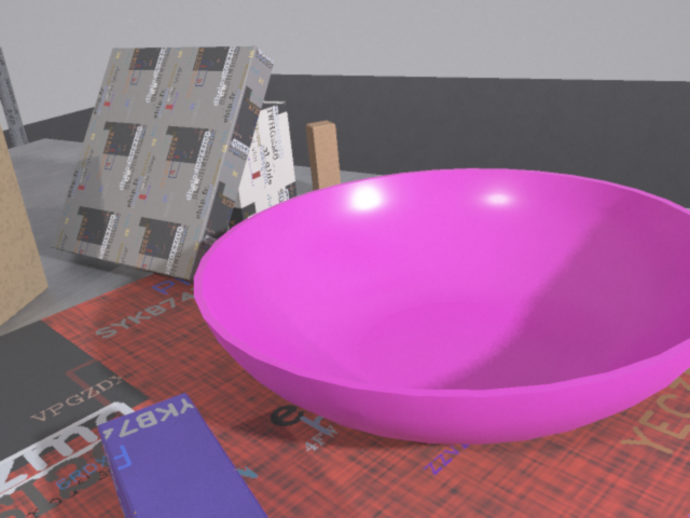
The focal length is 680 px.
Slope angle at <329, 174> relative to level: 90 deg
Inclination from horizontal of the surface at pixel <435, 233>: 47 deg
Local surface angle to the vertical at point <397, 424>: 31 deg
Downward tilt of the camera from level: 24 deg
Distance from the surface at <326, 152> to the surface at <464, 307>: 19.3 centimetres
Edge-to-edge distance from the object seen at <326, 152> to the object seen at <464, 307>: 12.1 centimetres
